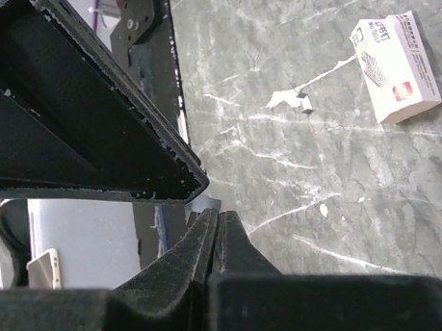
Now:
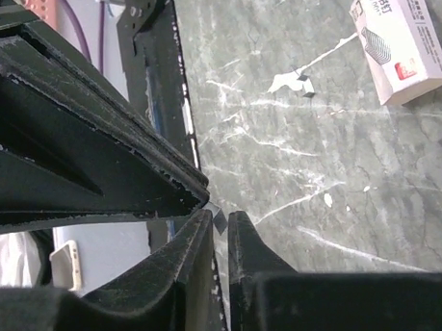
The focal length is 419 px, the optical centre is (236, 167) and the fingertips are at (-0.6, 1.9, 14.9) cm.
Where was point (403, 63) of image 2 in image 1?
[400, 86]
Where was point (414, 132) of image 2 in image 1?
[407, 148]
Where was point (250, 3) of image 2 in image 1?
[251, 23]
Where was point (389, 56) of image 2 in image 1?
[386, 79]
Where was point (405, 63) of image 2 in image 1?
[402, 87]
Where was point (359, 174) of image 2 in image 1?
[354, 186]
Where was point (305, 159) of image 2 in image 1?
[302, 171]
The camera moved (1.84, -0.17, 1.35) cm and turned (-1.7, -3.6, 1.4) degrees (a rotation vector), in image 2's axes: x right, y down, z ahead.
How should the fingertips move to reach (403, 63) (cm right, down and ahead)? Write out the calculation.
Same point in image 1: (400, 86)
Lens distortion: small
Corrected for the turn = (400, 86) rotated by (1.7, 3.6, -1.4) degrees = (430, 66)
Parallax in x = 430 - 403 = 27 px
Pixels from centre = 430 - 236 = 194 px
Depth = (focal length * move right - pixels from centre * move ahead) / parallax = (419 * 1.84 - 194 * 1.35) / 27 = (770.96 - 261.9) / 27 = 509.06 / 27 = 18.9 cm
Right of the camera = (x - centre x) * depth / focal length = (403 - 236) * 18.9 / 419 = 7.5 cm
Down from the camera = (y - centre y) * depth / focal length = (63 - 167) * 18.9 / 419 = -4.7 cm
Offset = (right, down, depth) - fingertips = (7.5, -4.7, 18.9) - (-0.6, 1.9, 14.9) = (8.1, -6.6, 4.0) cm
Between the fingers? no
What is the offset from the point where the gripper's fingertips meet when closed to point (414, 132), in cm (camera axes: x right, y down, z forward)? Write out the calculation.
Same point in image 1: (407, 148)
Lens distortion: small
Corrected for the turn = (407, 148) rotated by (1.7, 3.6, -1.4) degrees = (438, 130)
Parallax in x = 438 - 414 = 24 px
Pixels from centre = 438 - 236 = 202 px
Depth = (focal length * move right - pixels from centre * move ahead) / parallax = (419 * 1.84 - 202 * 1.35) / 24 = (770.96 - 272.7) / 24 = 498.26 / 24 = 20.8 cm
Right of the camera = (x - centre x) * depth / focal length = (414 - 236) * 20.8 / 419 = 8.8 cm
Down from the camera = (y - centre y) * depth / focal length = (132 - 167) * 20.8 / 419 = -1.7 cm
Offset = (right, down, depth) - fingertips = (8.8, -1.7, 20.8) - (-0.6, 1.9, 14.9) = (9.4, -3.6, 5.9) cm
Between the fingers? no
